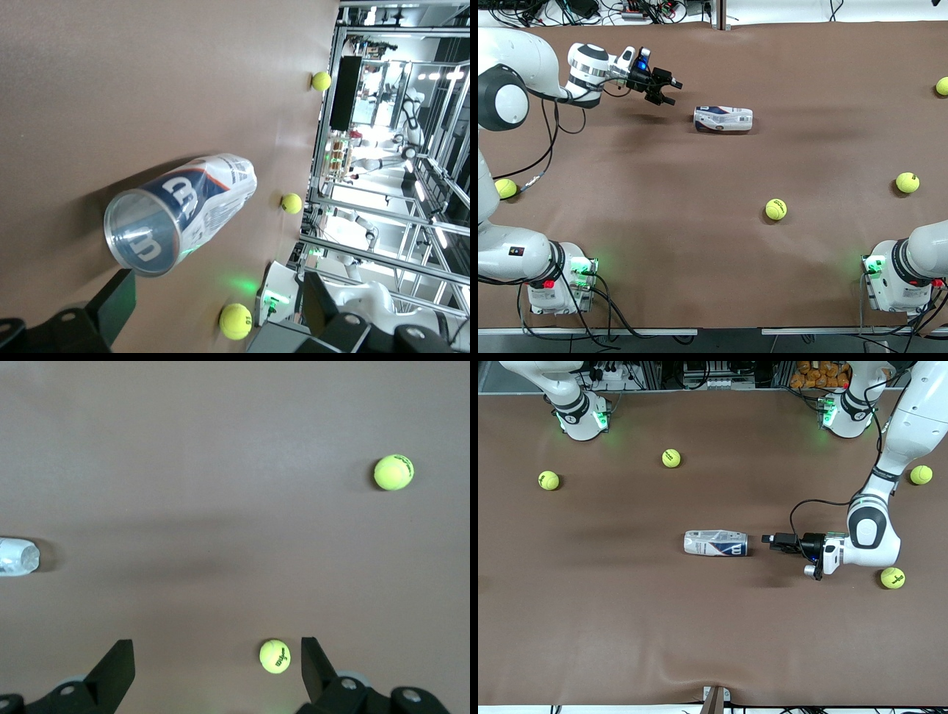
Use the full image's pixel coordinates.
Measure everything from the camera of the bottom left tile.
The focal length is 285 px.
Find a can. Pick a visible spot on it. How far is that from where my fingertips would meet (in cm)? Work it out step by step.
Where the fingertips would meet: at (217, 642), depth: about 16.4 cm
Can: at (16, 557), depth: about 56.8 cm
Ahead = object depth - fingertip depth = 56.8 - 16.4 = 40.4 cm
Right of the fingertips: about -43.4 cm
Down from the fingertips: about -2.1 cm
Distance = sqrt(ahead^2 + right^2 + down^2) = sqrt(40.4^2 + (-43.4)^2 + (-2.1)^2) = 59.3 cm
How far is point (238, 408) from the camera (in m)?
0.556
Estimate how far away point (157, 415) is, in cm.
56.4
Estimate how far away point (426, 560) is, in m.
0.606
